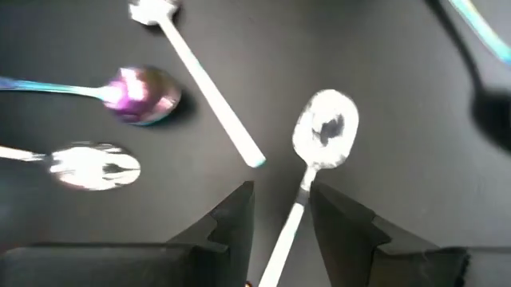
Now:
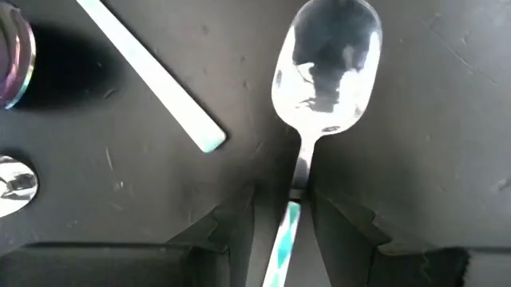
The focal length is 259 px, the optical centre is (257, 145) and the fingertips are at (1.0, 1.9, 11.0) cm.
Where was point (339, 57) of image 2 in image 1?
[333, 123]
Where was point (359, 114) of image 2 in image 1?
[344, 159]
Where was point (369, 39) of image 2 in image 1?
[350, 119]
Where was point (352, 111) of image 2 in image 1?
[338, 154]
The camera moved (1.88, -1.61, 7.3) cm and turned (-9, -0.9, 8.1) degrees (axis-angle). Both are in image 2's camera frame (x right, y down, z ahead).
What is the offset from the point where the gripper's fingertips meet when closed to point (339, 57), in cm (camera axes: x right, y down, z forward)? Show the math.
Same point in image 1: (333, 123)
Lens distortion: small
With the camera's turn undone = (333, 123) rotated by (9, 0.9, -8.1) degrees = (333, 70)
Shift in y = 70 - 57 = 13 px
Pixels from centre = 70 - 145 = -75 px
Depth = (focal length × move down - pixels from centre × move ahead) / shift = (259 × (-1.61) - (-75) × 7.3) / 13 = (-416.99 - (-547.5)) / 13 = 130.51 / 13 = 10.0 cm
Right of the camera = (x - centre x) × depth / focal length = (339 - 257) × 10.0 / 259 = 3.2 cm
Down from the camera = (y - centre y) × depth / focal length = (57 - 145) × 10.0 / 259 = -3.4 cm
From the fingertips = (right, down, depth) - fingertips = (3.2, -3.4, 10.0) - (1.0, 1.9, 11.0) = (2.2, -5.3, -1.0) cm
Between the fingers? no
